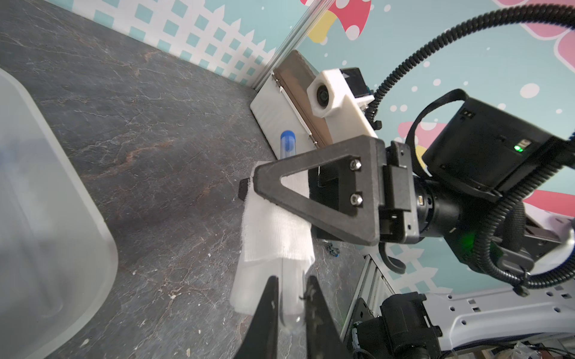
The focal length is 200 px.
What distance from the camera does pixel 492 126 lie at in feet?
0.420

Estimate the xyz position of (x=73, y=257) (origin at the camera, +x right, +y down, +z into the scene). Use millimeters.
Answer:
(-190, 69, 176)

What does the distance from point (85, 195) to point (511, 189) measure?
0.319m

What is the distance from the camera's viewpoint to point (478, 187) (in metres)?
0.142

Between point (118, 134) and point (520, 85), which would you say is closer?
point (118, 134)

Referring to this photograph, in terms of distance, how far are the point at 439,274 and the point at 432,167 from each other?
59.6 cm

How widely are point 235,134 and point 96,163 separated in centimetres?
29.0

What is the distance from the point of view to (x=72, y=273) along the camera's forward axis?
17.5cm

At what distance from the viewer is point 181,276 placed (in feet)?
0.795

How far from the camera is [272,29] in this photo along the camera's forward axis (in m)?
0.671

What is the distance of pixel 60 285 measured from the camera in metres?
0.171

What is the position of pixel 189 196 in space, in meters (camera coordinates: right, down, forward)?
(-0.156, 0.032, 0.313)

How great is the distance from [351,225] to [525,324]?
1.236ft

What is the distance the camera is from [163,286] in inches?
8.80

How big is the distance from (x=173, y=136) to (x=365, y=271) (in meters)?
0.587

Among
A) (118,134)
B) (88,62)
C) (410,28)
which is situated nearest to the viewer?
(118,134)

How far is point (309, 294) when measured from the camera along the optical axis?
8.0cm

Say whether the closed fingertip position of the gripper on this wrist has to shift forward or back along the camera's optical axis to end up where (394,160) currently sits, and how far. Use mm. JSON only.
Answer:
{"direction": "forward", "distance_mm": 33}

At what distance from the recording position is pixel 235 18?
0.571 meters

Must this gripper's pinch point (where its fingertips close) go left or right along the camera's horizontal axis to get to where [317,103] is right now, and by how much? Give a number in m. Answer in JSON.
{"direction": "right", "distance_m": 0.021}

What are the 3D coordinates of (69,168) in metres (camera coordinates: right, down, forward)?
(-0.186, -0.005, 0.168)

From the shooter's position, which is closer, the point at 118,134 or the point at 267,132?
the point at 118,134

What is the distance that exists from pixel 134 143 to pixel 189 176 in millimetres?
86

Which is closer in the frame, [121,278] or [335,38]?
[121,278]

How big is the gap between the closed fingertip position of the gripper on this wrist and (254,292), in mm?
18

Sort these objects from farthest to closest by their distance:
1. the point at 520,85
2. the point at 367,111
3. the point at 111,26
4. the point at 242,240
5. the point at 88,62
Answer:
the point at 520,85 > the point at 111,26 > the point at 88,62 > the point at 367,111 > the point at 242,240

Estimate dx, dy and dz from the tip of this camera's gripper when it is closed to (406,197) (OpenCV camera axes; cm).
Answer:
(7.0, -3.7, 2.6)
